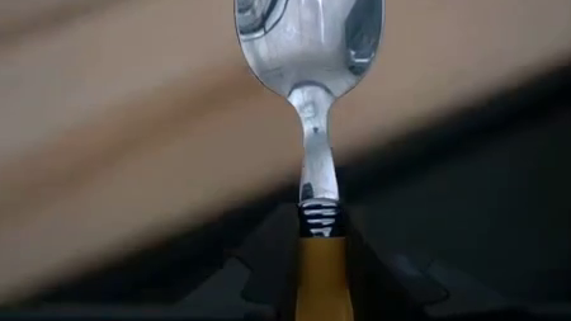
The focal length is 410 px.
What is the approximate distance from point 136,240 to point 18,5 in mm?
121

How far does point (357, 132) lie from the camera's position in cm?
19.4

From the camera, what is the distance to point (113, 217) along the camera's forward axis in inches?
7.14

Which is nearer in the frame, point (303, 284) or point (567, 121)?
point (303, 284)

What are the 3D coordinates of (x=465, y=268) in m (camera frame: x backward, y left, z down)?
(-0.189, -0.083, 0.050)

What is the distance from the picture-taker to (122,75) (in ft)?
0.621

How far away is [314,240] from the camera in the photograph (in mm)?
100

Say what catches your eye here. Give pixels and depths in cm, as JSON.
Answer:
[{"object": "spoon", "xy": [307, 0], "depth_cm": 11.3}]

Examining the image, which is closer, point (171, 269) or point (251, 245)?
point (251, 245)

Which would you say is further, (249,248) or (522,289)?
(522,289)

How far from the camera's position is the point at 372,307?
7.9cm

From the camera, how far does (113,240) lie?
179mm

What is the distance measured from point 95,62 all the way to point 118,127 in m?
0.032

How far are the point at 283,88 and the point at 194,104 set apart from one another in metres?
0.087

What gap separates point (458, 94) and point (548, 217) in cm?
7.4

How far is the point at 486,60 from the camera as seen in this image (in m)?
0.206

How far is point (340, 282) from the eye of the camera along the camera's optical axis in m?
0.098

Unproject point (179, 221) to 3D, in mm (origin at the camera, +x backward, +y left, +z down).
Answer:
(-183, 47, 27)
